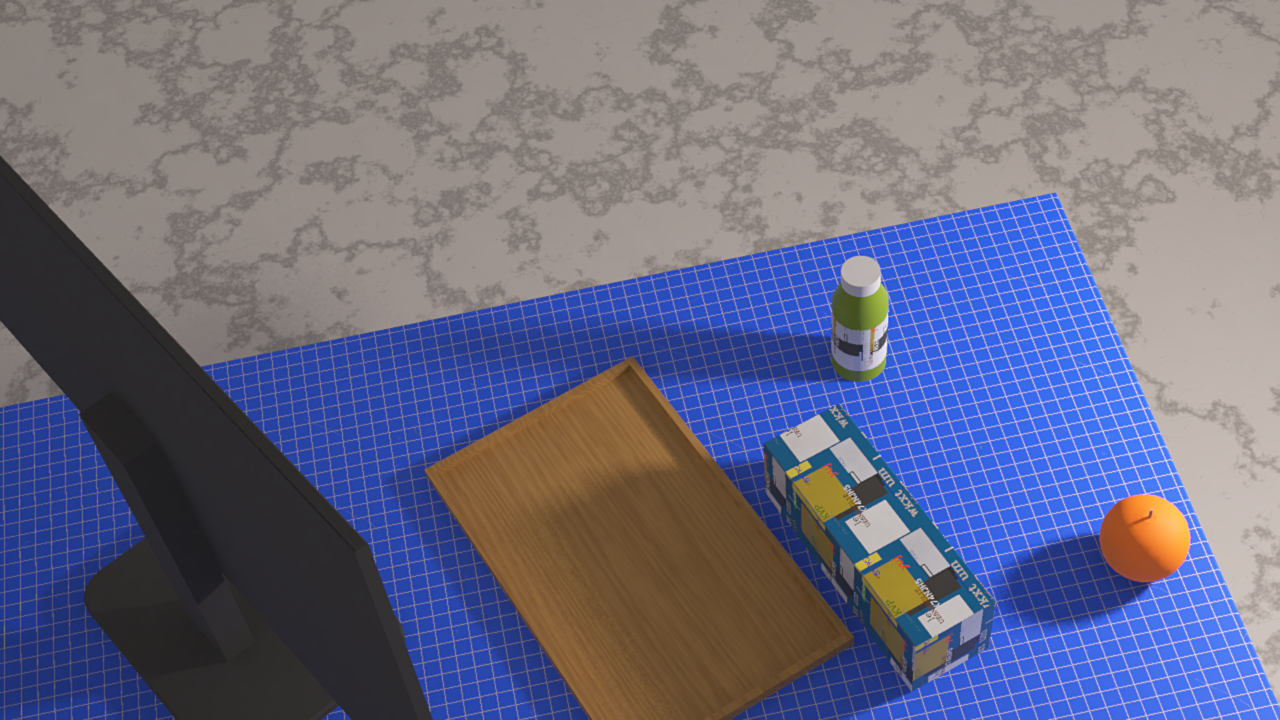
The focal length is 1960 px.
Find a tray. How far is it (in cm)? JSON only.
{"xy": [636, 557], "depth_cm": 149.5}
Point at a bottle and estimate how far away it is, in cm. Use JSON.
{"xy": [859, 321], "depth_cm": 151.3}
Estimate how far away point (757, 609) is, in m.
1.460
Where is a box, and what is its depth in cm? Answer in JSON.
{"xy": [878, 547], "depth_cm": 140.6}
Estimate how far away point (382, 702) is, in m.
1.165
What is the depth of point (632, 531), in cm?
150.8
